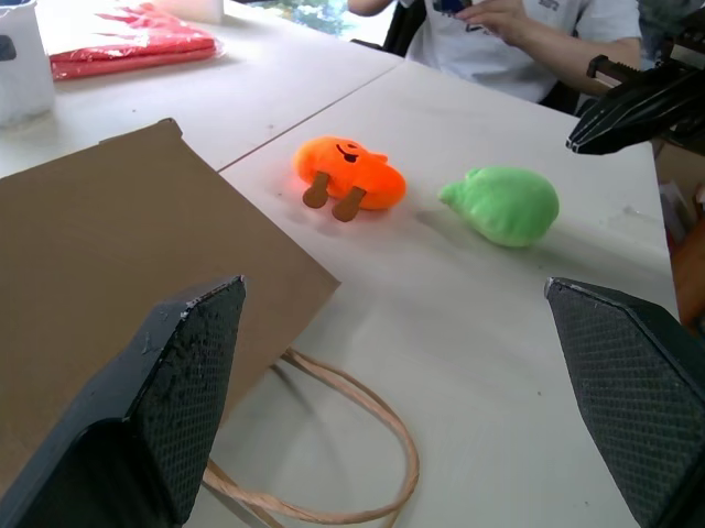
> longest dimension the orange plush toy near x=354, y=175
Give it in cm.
9 centimetres, roughly.
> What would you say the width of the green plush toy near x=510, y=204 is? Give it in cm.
It's about 8 centimetres across.
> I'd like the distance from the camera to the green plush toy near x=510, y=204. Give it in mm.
That's 343 millimetres.
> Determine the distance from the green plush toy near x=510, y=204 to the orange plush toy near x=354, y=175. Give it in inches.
They're about 5 inches apart.
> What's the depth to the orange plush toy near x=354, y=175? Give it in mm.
That's 339 millimetres.
